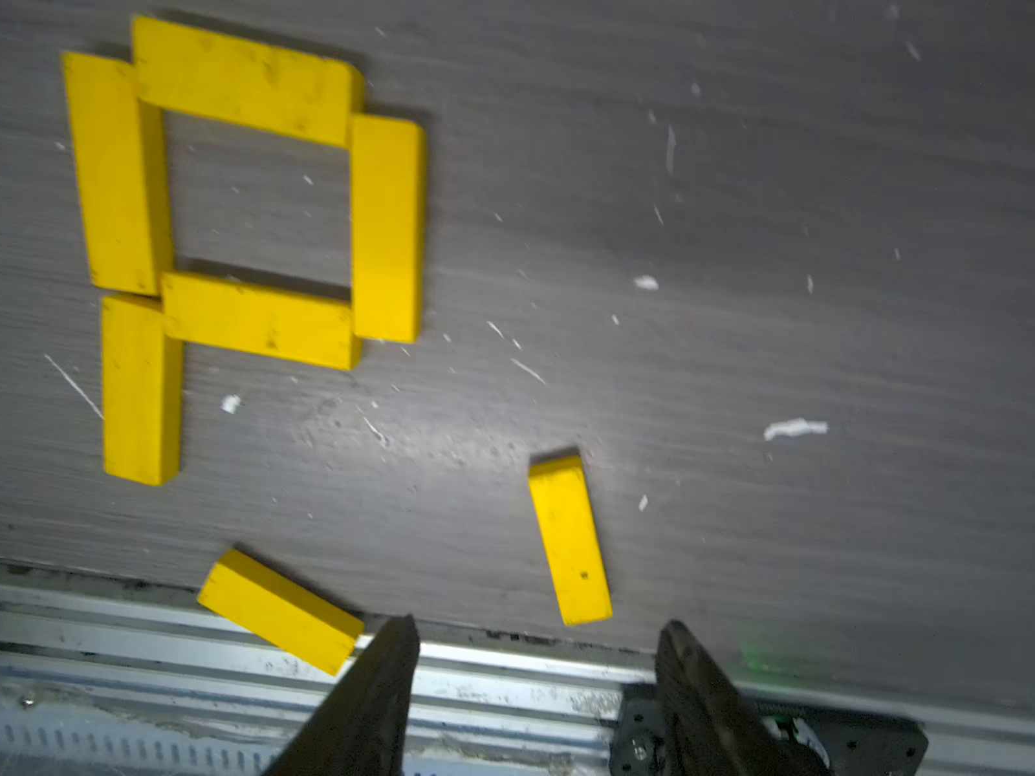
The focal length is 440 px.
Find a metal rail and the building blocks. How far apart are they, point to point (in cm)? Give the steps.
Metal rail: pixel (151, 631), depth ≈ 27.9 cm
Building blocks: pixel (256, 323), depth ≈ 21.2 cm
Offset in the image plane ≈ 20.9 cm
Depth offset = 27.9 − 21.2 = 6.7 cm
Straight-line distance = √(offset in the image plane² + depth offset²) = √(20.9² + 6.7²) = 21.9 cm
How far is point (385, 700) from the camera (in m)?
0.076
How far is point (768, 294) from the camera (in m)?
0.213
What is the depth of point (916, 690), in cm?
27.2
